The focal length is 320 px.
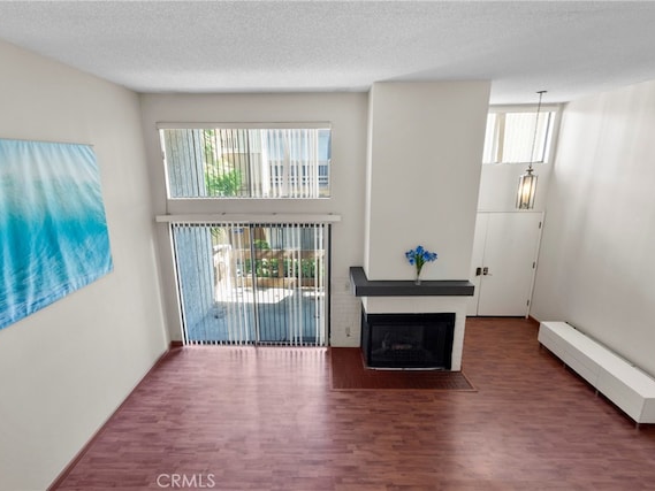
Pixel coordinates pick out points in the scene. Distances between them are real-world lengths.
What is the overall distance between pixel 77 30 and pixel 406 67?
2.50 metres

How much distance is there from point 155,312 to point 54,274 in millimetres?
1881

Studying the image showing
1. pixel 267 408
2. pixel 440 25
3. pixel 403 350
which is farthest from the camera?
pixel 403 350

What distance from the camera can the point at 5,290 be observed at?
6.95 feet

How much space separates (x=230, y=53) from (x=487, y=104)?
8.97 feet

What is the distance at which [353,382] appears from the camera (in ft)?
12.8

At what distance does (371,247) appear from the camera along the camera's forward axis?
12.7 ft

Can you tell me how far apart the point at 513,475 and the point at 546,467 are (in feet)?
1.08

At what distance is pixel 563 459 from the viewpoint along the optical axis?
9.53 feet

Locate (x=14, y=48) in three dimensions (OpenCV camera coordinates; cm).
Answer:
(-228, -143, 224)

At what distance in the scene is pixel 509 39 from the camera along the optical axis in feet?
7.37

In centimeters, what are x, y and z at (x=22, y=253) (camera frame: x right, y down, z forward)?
(-223, 6, 225)

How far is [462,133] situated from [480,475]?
3.32 m

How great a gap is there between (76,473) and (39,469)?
0.35 metres

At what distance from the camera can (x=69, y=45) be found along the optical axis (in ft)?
7.35

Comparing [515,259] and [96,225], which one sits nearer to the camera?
[96,225]

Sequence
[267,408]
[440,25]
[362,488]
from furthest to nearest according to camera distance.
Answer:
[267,408]
[362,488]
[440,25]

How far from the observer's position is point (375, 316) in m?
4.06

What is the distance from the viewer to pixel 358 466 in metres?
2.79

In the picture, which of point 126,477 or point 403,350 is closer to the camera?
point 126,477

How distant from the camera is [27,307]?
2281 mm

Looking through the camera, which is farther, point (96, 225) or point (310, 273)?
point (310, 273)

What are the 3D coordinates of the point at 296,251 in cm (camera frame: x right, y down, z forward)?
(-44, 8, 437)
